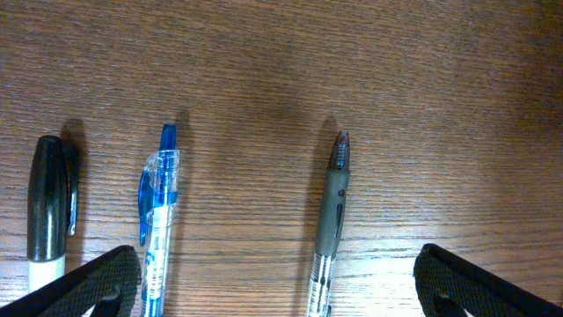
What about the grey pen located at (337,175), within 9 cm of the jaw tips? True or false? true
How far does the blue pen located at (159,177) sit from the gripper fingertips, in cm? approximately 6.0 cm
